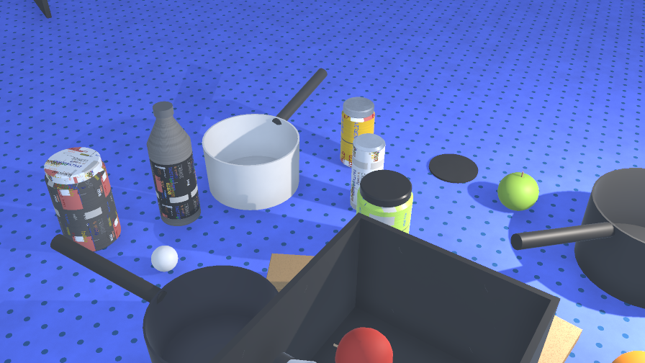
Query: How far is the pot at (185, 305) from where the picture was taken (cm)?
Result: 81.3 centimetres.
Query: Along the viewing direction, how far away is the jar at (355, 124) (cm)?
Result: 108.5 centimetres.
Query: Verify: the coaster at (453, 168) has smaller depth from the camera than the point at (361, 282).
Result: No.
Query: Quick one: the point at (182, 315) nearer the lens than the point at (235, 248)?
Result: Yes.
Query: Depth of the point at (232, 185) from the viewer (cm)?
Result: 101.7 centimetres.
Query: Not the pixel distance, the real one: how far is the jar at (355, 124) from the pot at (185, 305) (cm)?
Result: 45.4 centimetres.
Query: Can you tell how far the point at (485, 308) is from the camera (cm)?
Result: 72.1 centimetres.
